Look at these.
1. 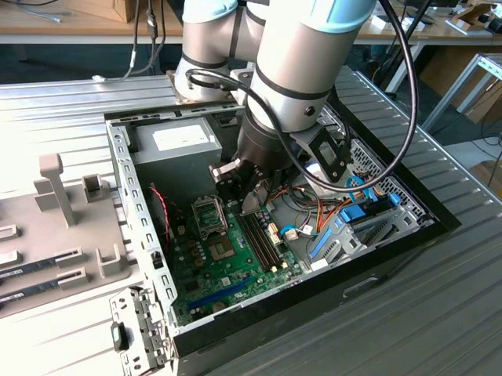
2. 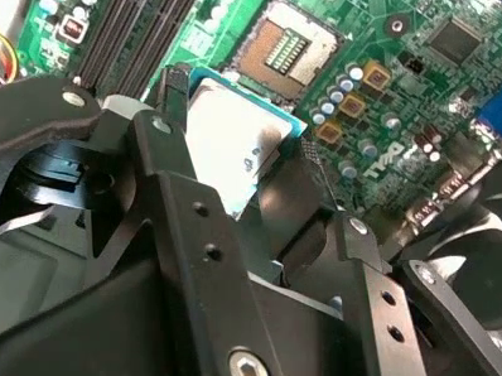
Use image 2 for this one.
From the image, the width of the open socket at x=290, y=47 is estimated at 4.0cm.
